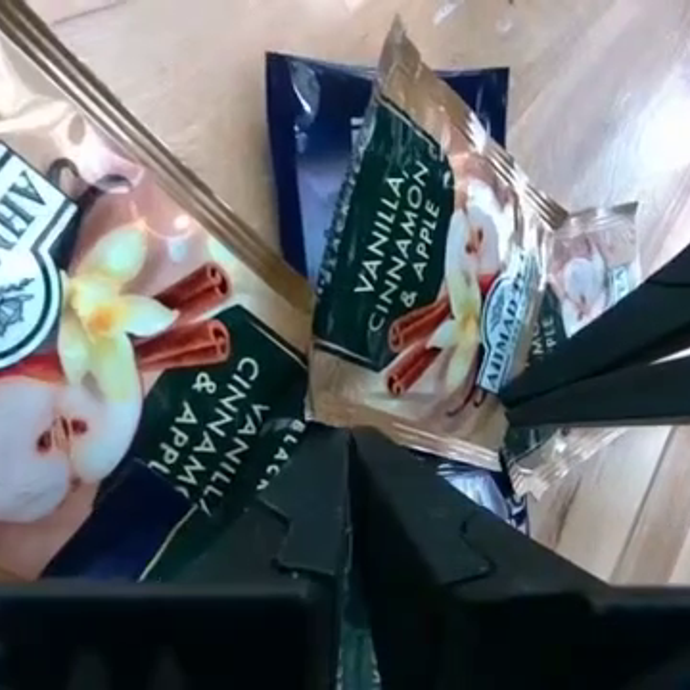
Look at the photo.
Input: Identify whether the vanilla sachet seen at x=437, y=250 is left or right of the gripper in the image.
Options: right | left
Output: right
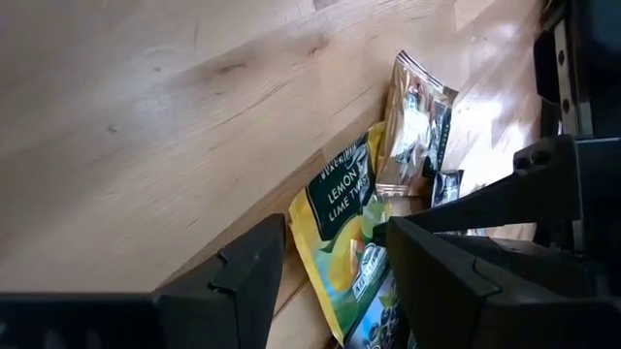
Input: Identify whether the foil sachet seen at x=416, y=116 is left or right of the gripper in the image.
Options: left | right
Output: right
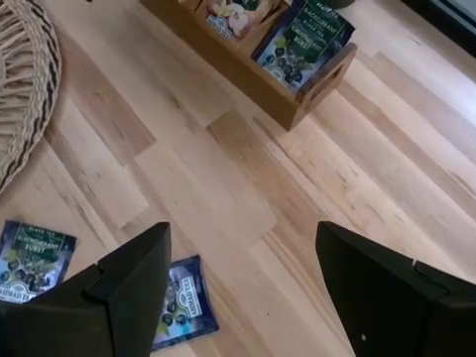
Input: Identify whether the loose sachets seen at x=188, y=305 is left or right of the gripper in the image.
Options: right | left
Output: left
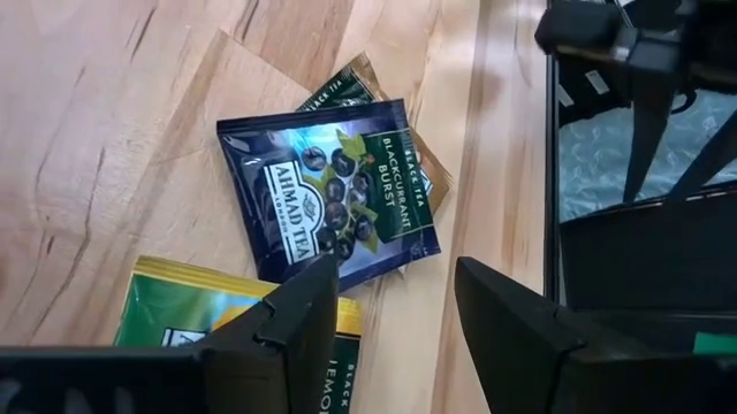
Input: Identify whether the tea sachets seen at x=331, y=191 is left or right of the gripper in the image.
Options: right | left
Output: left
